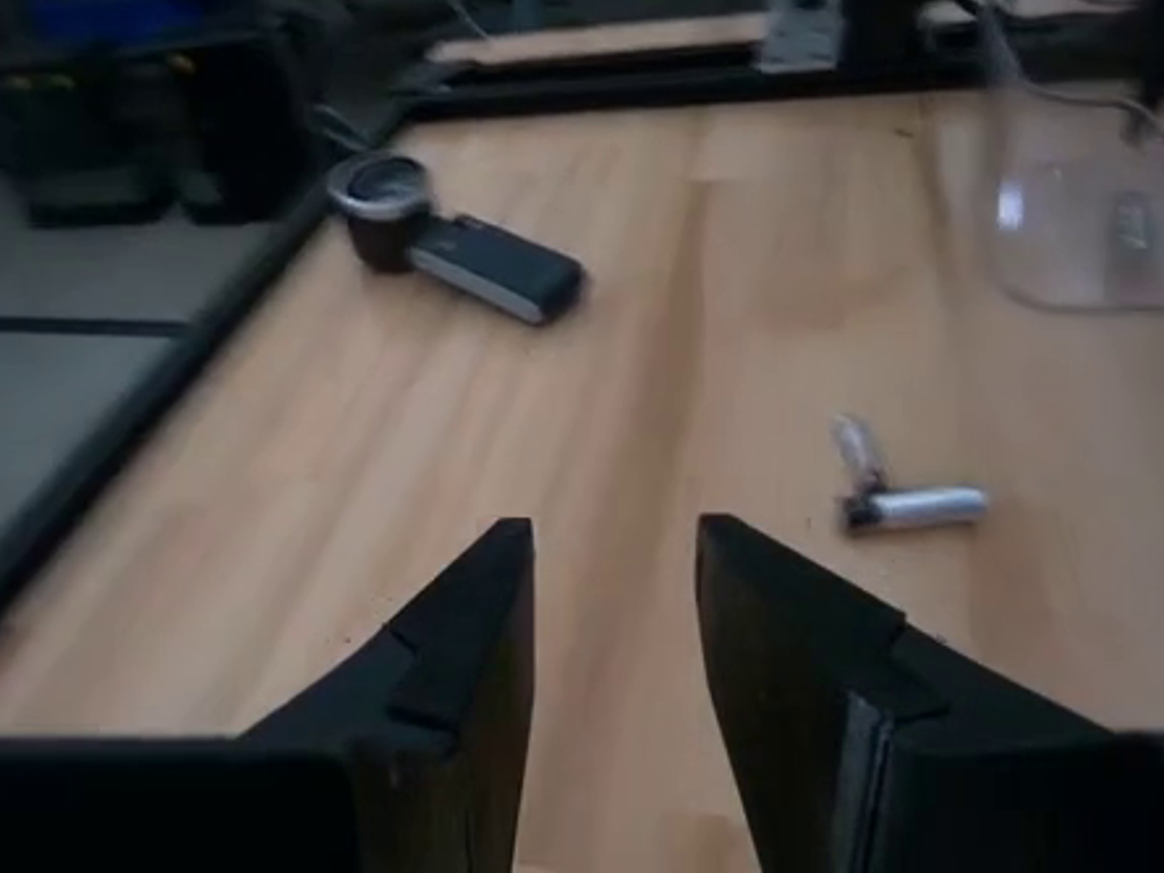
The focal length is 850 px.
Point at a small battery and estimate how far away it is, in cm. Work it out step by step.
Pixel: (932, 505)
Edge pixels: (843, 515), (986, 501)
Size in pixels = sqrt((986 - 843)^2 + (515 - 501)^2) = 144 px
Actual size ≈ 5.1 cm
Depth = focal length * actual size / size in pixels = 850 * 5.1 / 144 = 30.1 cm
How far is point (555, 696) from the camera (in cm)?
29.2
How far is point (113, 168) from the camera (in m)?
2.62
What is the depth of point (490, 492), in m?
0.37
